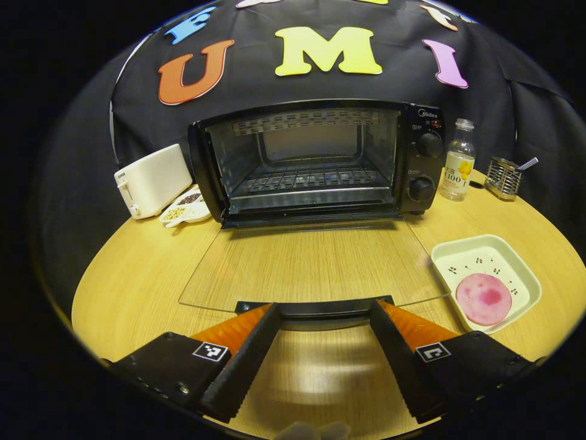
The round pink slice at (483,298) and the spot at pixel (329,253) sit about nineteen centimetres from each other.
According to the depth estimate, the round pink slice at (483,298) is eleven centimetres from the camera.
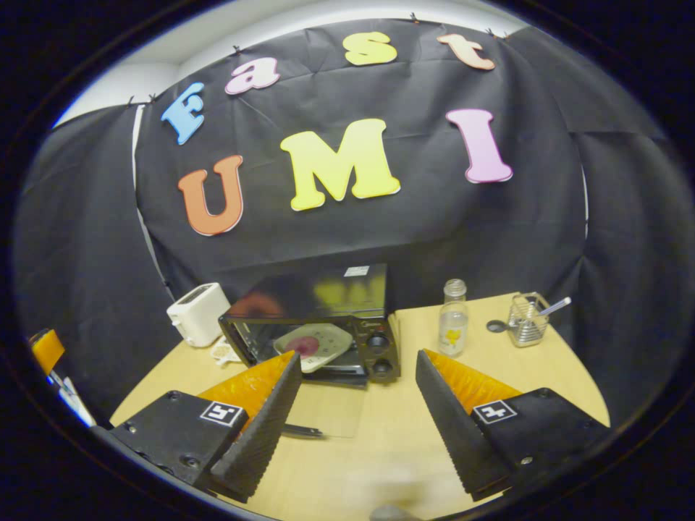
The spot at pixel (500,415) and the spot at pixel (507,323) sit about fifty-six centimetres from each other.
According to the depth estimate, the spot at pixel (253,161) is sixty-nine centimetres from the camera.
